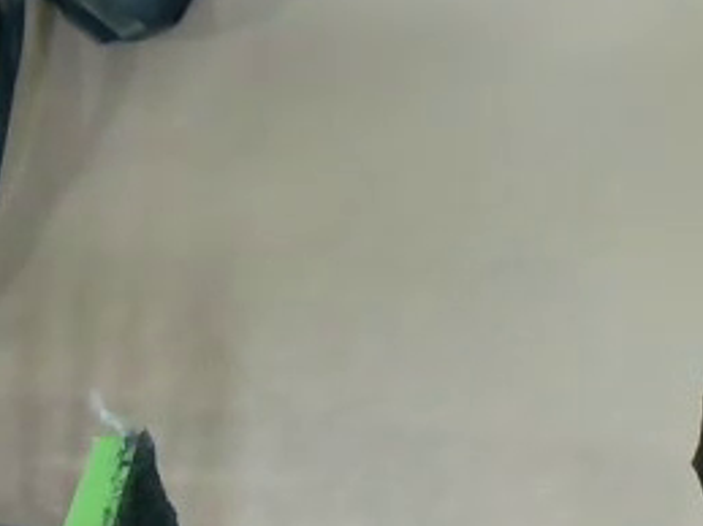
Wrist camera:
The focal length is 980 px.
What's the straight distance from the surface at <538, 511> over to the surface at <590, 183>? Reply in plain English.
They're about 10.4 centimetres apart.

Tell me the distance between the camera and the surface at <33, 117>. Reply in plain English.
30.8 centimetres from the camera.

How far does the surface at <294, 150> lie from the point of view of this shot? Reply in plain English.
30.4 centimetres, roughly.

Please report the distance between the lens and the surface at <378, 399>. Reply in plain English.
Around 30.1 centimetres.

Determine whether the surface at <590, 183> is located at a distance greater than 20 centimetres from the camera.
Yes.

